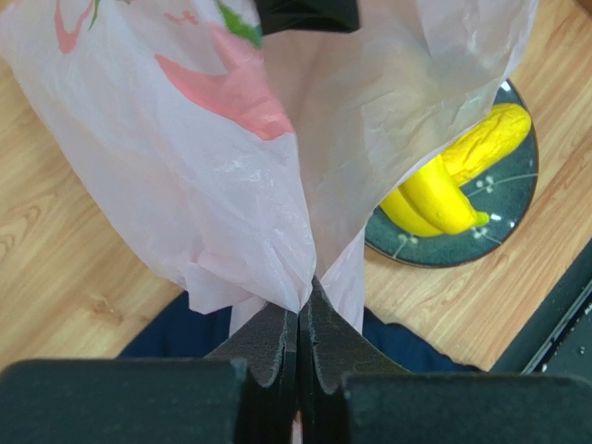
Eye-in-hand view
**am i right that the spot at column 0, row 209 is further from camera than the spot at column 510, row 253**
no

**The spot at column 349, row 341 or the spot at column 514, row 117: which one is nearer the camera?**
the spot at column 349, row 341

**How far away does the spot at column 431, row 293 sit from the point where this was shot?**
~39.1 centimetres

